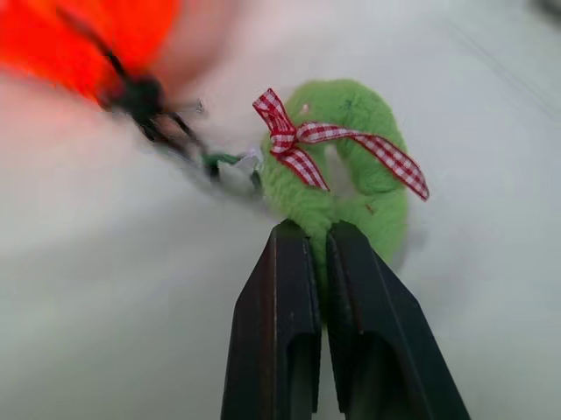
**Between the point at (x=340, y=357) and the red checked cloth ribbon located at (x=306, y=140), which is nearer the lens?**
The point at (x=340, y=357)

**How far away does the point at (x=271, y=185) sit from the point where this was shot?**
About 9.4 cm

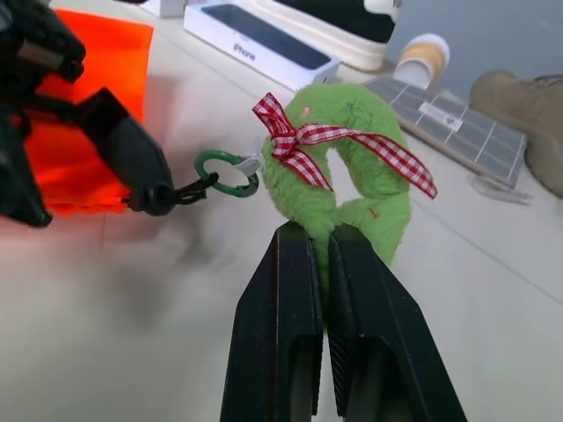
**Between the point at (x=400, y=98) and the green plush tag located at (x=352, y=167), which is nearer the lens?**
The green plush tag located at (x=352, y=167)

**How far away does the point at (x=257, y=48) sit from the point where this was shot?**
About 38.8 cm

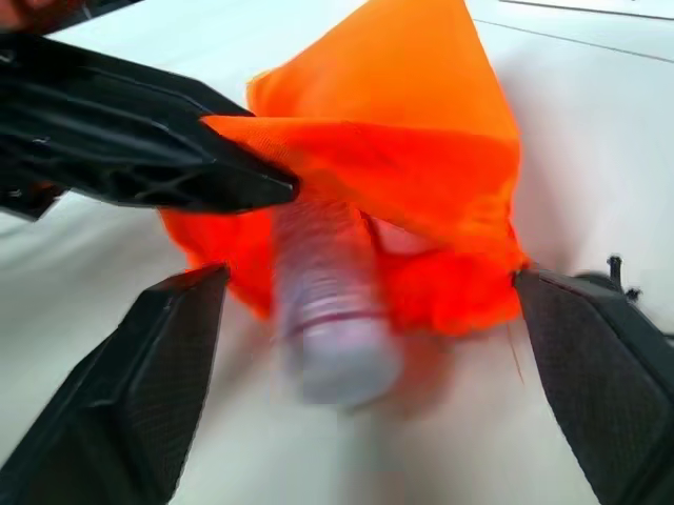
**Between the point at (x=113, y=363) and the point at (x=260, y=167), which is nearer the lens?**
The point at (x=113, y=363)

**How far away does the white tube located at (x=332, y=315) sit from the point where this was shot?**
About 10.6 cm

